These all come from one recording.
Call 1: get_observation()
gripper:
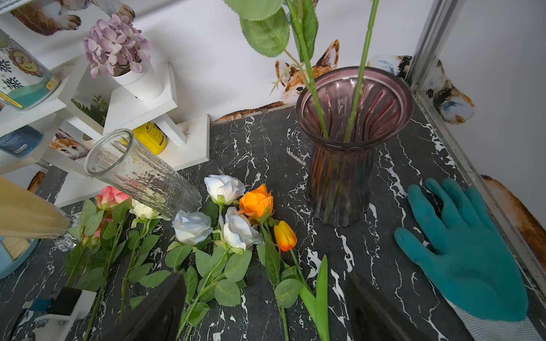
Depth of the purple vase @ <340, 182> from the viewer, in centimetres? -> It's roughly 22.8 cm from the lens.
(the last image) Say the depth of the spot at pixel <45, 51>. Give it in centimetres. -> Roughly 41.4 cm.
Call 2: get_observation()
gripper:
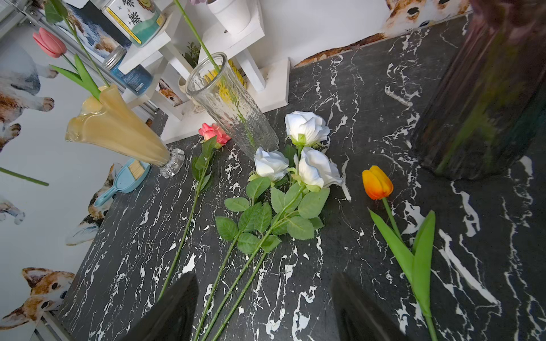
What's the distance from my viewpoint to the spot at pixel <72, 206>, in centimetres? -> Estimated at 64.2 cm.
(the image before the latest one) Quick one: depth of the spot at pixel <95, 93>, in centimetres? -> Around 49.1 cm.
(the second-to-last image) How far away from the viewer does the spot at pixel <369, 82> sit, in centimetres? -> The depth is 19.1 cm.
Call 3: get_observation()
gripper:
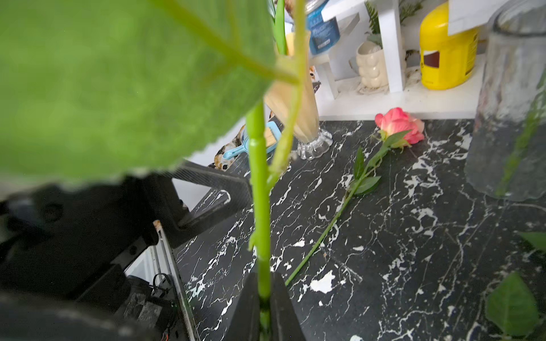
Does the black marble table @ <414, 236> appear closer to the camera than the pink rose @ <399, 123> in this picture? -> Yes
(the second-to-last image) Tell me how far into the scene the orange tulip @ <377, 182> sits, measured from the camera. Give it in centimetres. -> Its depth is about 26.2 cm.
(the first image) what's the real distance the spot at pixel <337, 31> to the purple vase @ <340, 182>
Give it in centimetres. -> Looks like 34.3 cm.
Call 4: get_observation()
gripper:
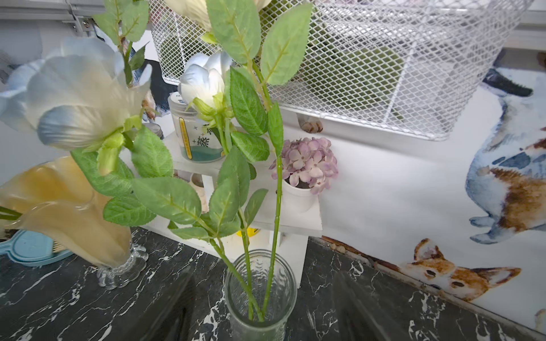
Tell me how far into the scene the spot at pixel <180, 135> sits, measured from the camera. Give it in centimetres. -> The camera is 29.2 cm from the spot at pixel <180, 135>.
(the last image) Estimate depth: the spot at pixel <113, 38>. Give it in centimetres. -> Its depth is about 26.9 cm.
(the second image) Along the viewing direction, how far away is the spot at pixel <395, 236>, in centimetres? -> It's about 24.2 cm away.
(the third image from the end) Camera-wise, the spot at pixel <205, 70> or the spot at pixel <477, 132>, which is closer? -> It's the spot at pixel <477, 132>.
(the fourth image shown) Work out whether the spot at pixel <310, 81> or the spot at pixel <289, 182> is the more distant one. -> Probably the spot at pixel <289, 182>.
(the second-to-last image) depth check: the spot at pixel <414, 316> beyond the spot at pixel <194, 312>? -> No
